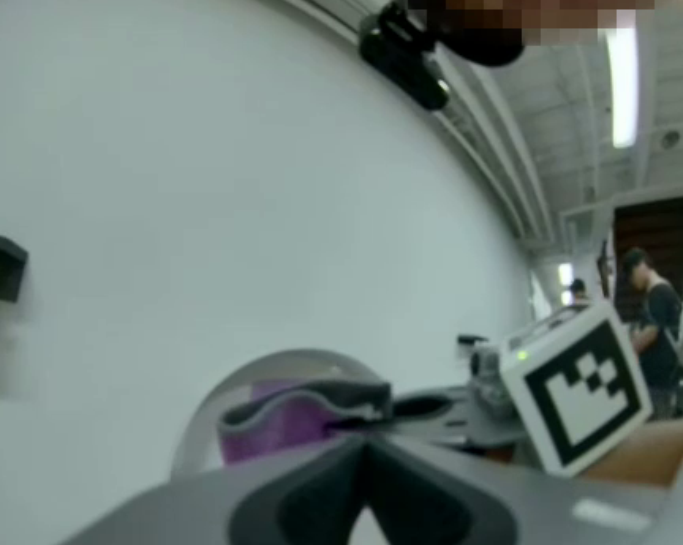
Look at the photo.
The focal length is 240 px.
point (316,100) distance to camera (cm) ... 84.9
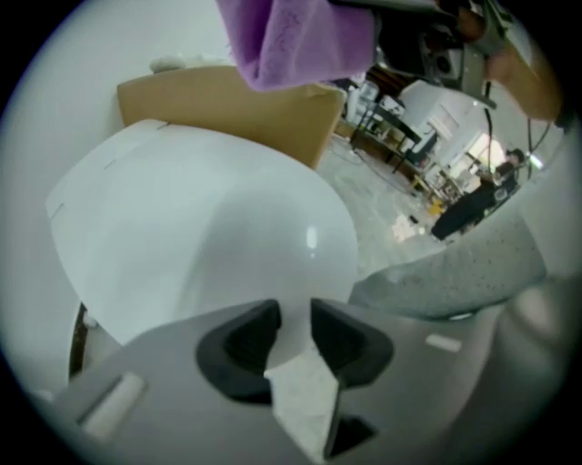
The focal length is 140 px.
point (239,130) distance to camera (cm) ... 28.2
